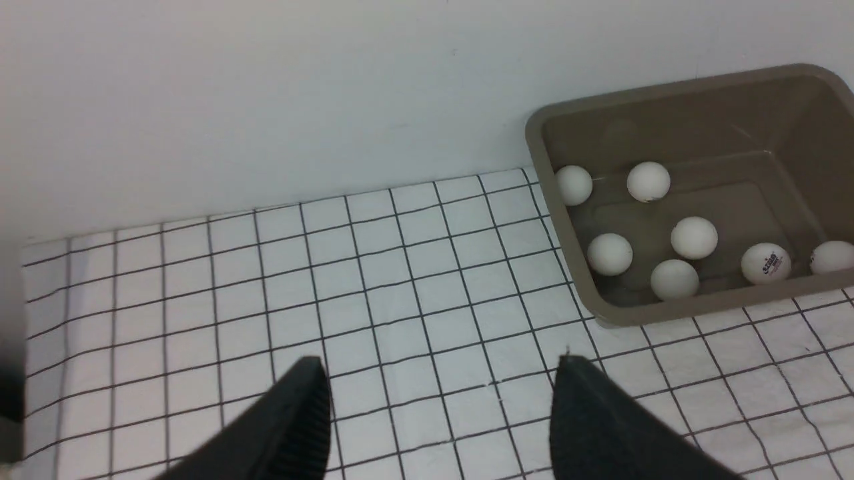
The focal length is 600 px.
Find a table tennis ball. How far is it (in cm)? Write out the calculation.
Location: (609, 251)
Opposite edges: (610, 233), (610, 275)
Size in pixels = 275 - 233 = 42 px
Real size ≈ 4.0 cm
Distance from the camera = focal length * real size / size in pixels = 600 * 4.0 / 42 = 57.1 cm
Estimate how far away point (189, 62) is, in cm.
48.5
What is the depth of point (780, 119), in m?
0.614
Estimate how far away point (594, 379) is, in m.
0.103
